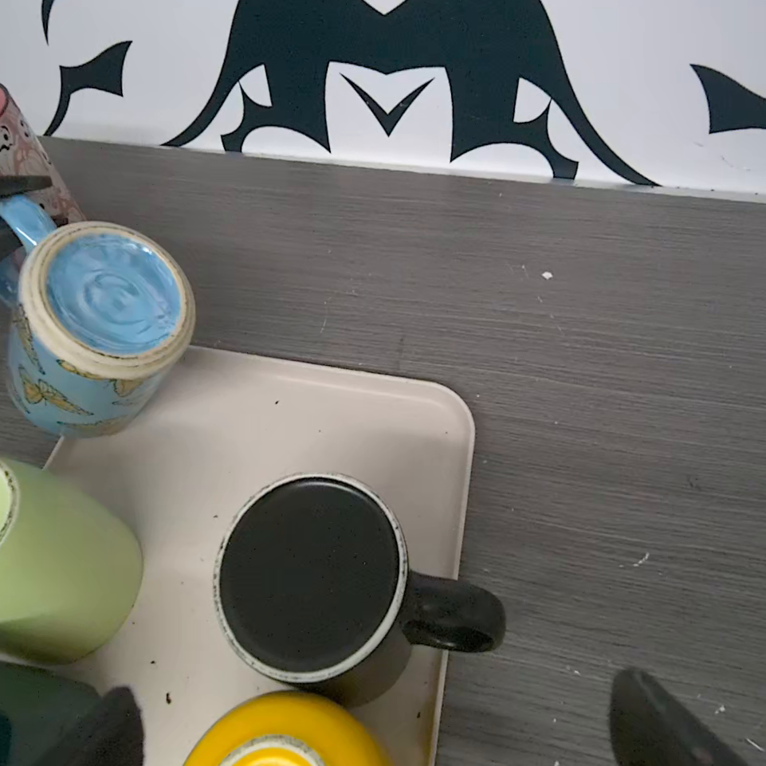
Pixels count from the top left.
Annotating this image, I draw a line starting at the pale green mug seen at <7, 557> and ending at the gripper. Does it head left or right?
right
Turn the image upside down: which of the blue mug seen at <103, 312> or the pale green mug seen at <7, 557> would now appear higher?
the pale green mug
Which gripper side, left or right, should face away from the pale green mug seen at <7, 557> for a sideways push, as the camera sees it?
right
